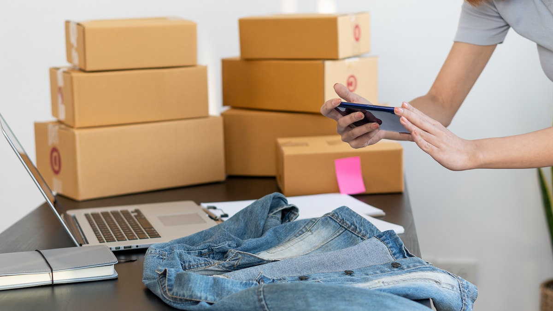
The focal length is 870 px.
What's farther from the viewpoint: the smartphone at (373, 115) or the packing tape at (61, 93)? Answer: I think the packing tape.
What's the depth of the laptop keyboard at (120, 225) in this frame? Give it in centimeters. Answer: Its depth is about 155 centimetres.
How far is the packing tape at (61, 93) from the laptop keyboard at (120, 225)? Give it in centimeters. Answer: That's roughly 41 centimetres.
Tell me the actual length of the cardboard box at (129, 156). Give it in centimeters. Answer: Looks like 39 centimetres.
